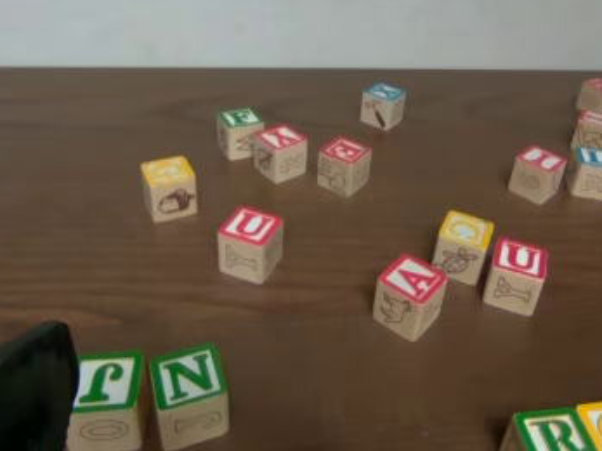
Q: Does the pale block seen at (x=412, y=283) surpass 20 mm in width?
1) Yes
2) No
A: 1
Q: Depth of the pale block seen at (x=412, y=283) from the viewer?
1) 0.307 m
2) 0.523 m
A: 1
